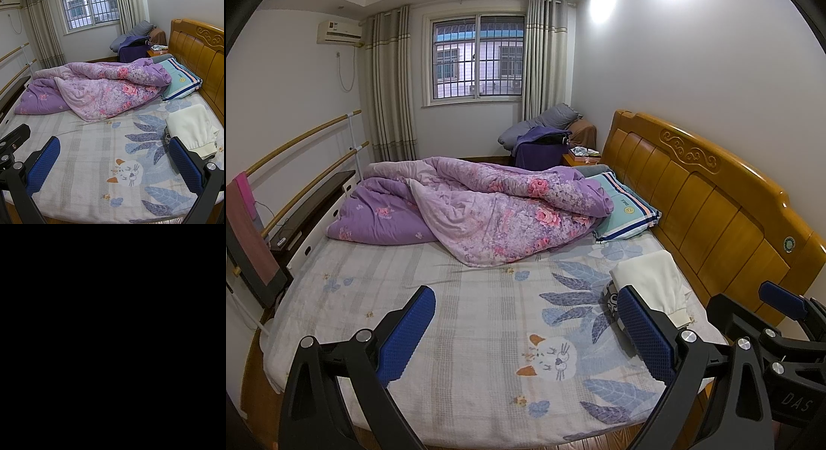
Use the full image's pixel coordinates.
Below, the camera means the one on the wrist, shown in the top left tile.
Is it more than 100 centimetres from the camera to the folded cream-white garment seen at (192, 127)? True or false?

False

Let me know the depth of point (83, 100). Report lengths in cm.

Roughly 113.4 centimetres

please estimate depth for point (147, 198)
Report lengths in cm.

Roughly 57.1 centimetres

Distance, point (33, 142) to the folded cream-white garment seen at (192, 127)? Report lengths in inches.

Roughly 45.0 inches

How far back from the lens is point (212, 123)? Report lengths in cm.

Roughly 76.9 centimetres

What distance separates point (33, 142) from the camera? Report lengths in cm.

Roughly 96.0 centimetres

